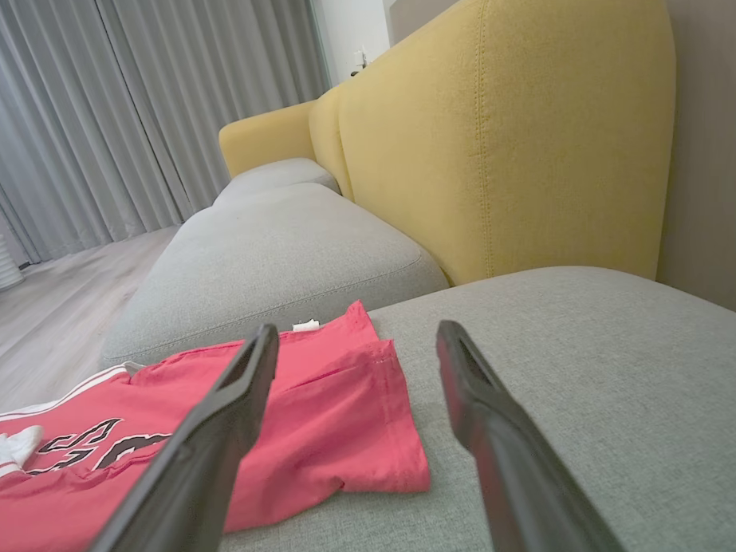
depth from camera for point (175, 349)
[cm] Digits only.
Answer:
54
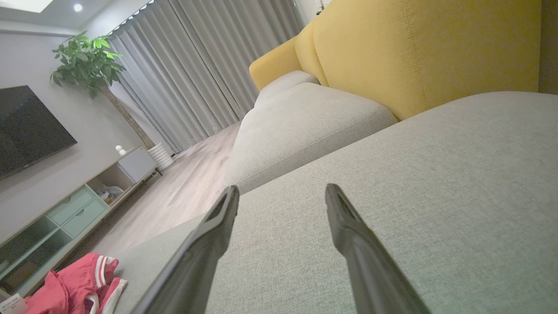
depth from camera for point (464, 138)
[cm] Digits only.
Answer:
27
